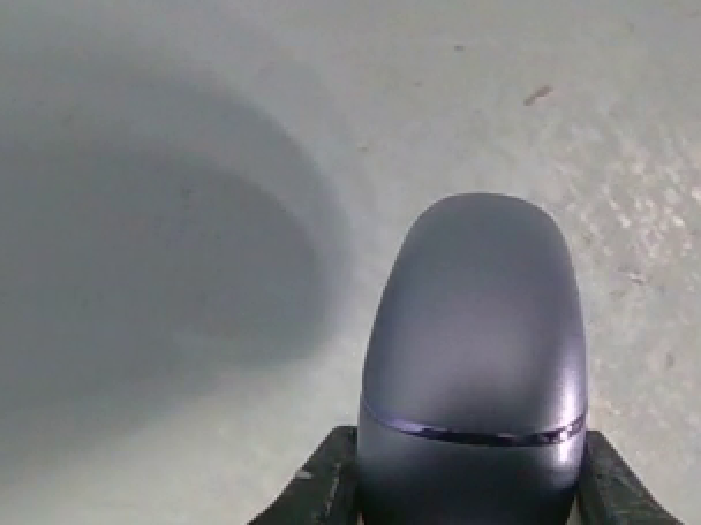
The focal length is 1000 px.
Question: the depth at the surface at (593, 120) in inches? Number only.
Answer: 7.9

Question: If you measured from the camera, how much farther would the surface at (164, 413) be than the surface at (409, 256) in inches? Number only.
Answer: 1.0

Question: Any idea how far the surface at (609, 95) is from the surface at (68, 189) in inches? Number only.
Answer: 4.5

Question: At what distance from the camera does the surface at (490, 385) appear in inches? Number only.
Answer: 4.6

